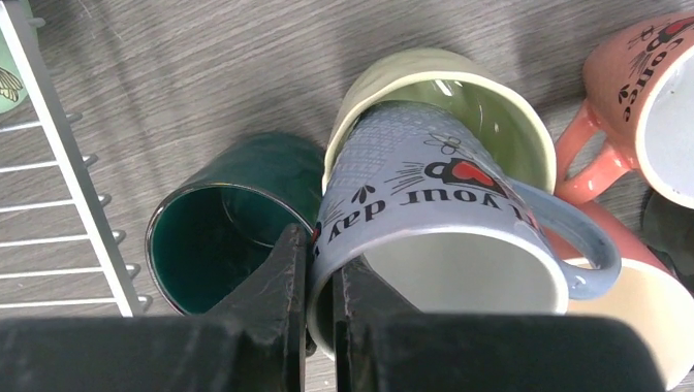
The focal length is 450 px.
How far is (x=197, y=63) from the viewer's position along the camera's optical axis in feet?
0.82

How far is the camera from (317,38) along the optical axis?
23.9cm

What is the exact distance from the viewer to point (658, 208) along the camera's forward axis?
0.24 m

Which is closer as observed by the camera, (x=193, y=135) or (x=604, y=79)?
(x=604, y=79)

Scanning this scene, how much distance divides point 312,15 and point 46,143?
19.7 cm

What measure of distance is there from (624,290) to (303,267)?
0.469 ft

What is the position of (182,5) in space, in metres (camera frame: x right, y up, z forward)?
(-0.091, 0.105, 0.239)

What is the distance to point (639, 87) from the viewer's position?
0.16 m

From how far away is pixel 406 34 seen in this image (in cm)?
23.4

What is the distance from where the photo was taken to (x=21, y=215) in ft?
1.02

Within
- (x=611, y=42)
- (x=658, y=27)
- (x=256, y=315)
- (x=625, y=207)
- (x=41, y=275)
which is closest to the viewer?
(x=256, y=315)

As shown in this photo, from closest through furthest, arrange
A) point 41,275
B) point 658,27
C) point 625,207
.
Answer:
point 658,27 → point 625,207 → point 41,275

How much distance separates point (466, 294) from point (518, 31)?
149 mm

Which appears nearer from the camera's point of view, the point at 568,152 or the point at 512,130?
the point at 512,130

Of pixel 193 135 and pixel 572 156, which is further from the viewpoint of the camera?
pixel 193 135

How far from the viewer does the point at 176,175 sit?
0.28m

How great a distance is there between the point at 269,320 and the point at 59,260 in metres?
0.33

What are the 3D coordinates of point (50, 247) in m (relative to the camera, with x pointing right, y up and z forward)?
(-0.221, -0.038, 0.322)

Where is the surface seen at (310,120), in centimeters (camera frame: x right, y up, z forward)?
(-2.2, 4.4, 25.9)

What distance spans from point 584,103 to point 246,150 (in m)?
0.17

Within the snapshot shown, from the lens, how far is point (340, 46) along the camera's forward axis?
0.24 meters

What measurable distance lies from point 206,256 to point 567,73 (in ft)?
0.71

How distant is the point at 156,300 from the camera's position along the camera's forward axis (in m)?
0.33
